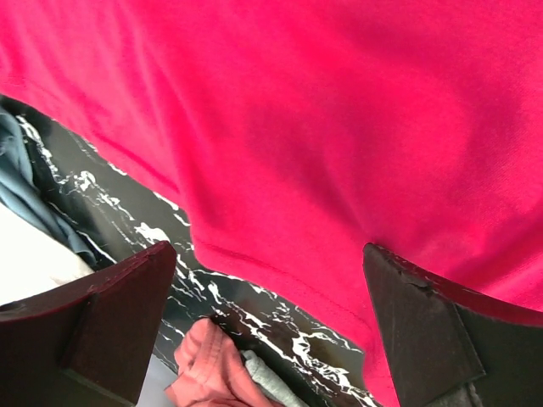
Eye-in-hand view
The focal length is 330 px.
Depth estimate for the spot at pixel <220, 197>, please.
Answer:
about 7.1 inches
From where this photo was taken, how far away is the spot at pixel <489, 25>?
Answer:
about 3.7 inches
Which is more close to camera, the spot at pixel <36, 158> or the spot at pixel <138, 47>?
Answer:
the spot at pixel <138, 47>
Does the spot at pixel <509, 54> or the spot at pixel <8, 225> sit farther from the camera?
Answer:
the spot at pixel <8, 225>
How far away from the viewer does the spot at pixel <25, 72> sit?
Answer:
about 8.8 inches
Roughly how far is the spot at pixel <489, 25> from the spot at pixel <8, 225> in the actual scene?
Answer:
about 16.0 inches
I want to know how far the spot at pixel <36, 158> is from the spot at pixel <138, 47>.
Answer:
about 8.4 inches
